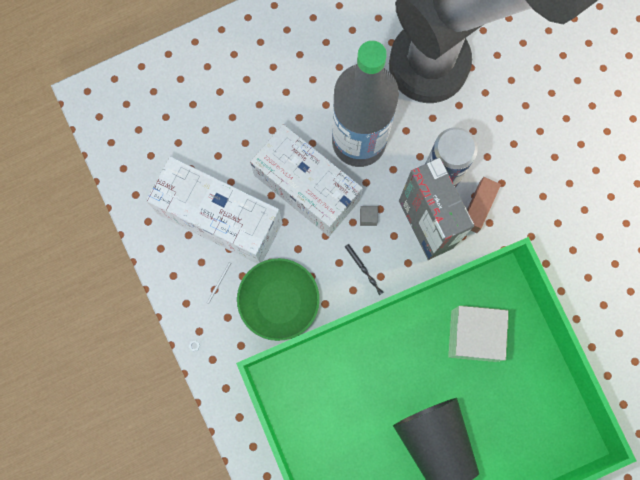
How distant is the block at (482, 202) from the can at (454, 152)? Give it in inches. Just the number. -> 4.8
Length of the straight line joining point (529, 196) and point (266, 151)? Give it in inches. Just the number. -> 14.4
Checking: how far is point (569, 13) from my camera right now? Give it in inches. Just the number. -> 26.8
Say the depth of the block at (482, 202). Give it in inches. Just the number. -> 43.6
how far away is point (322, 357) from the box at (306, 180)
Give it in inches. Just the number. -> 9.2
